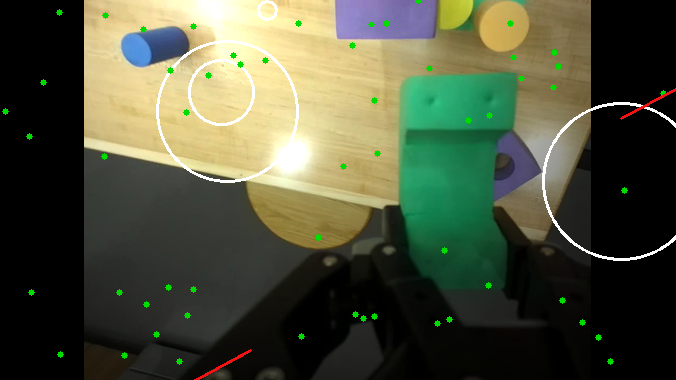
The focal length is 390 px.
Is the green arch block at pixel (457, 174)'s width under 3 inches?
yep
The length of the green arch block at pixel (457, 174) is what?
It measures roughly 3.0 inches.
